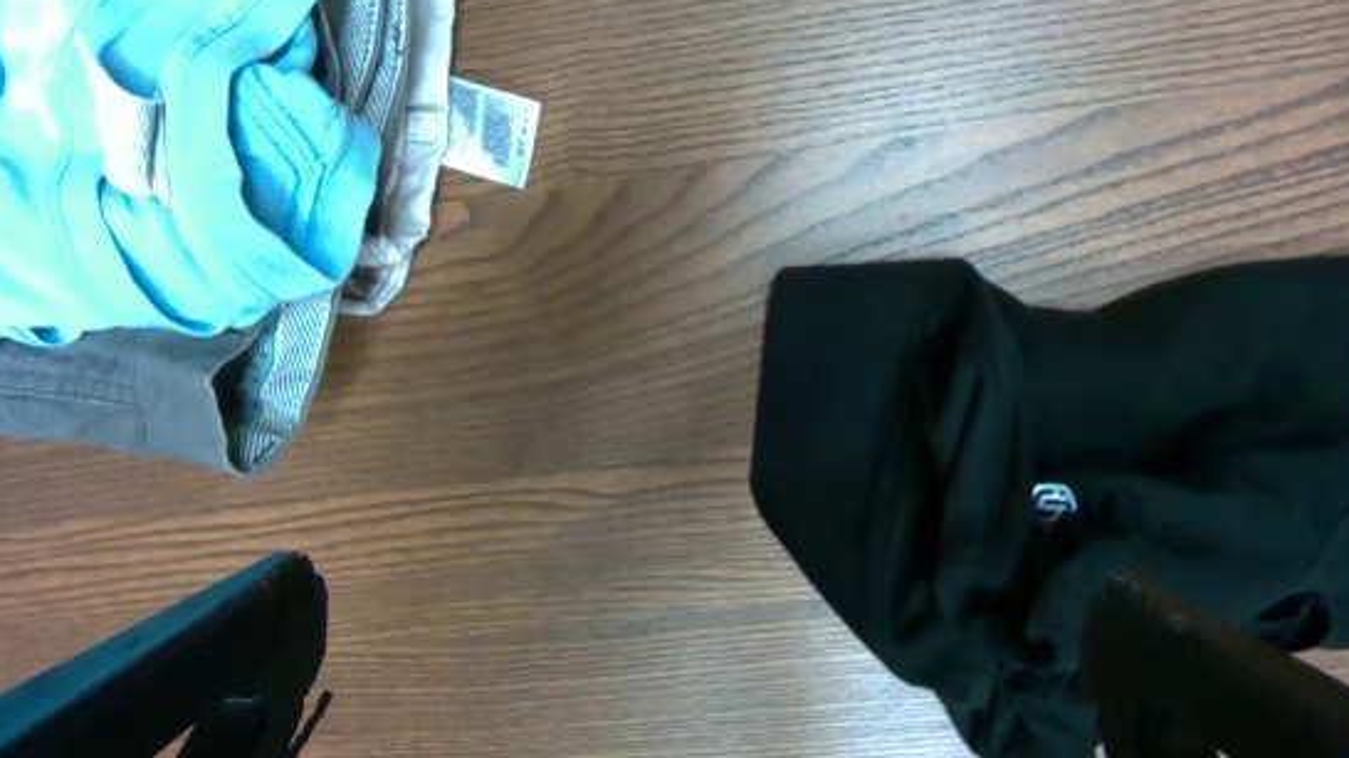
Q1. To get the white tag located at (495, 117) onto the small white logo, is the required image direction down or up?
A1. Down

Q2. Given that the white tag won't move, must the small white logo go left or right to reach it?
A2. Left

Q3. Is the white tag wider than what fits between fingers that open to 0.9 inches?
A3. Yes

